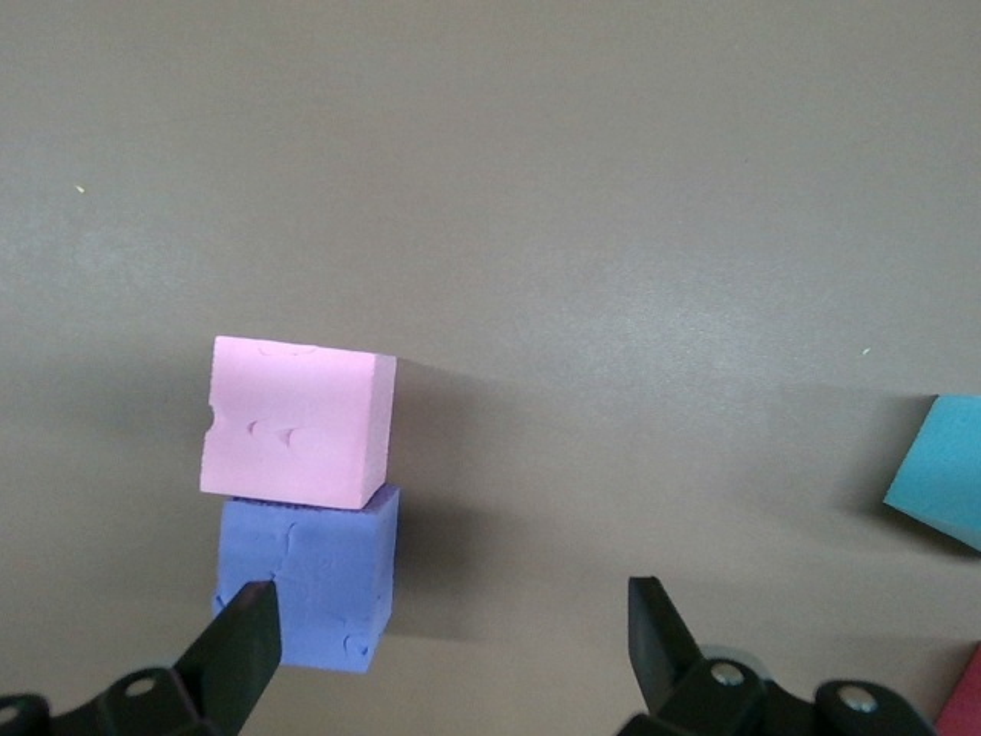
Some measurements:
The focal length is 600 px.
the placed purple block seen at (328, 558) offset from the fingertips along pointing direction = 5.9 cm
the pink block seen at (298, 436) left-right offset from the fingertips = left by 6.3 cm
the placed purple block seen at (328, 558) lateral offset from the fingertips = left by 5.1 cm
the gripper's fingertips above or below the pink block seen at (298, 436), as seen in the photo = below
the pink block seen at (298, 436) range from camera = 22.4 cm
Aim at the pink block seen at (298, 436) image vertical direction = up
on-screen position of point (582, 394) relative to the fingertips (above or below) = above
